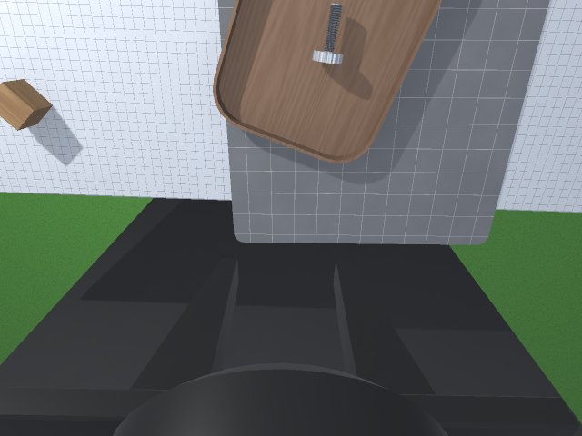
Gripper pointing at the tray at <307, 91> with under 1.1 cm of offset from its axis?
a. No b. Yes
a. No
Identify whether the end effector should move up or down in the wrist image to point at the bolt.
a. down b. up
b. up
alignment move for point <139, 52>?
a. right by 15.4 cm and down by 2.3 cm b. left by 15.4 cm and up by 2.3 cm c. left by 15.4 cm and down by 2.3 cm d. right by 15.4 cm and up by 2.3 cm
b. left by 15.4 cm and up by 2.3 cm
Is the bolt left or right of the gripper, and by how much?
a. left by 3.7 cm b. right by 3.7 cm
b. right by 3.7 cm
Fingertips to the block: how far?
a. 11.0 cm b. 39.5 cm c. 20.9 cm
b. 39.5 cm
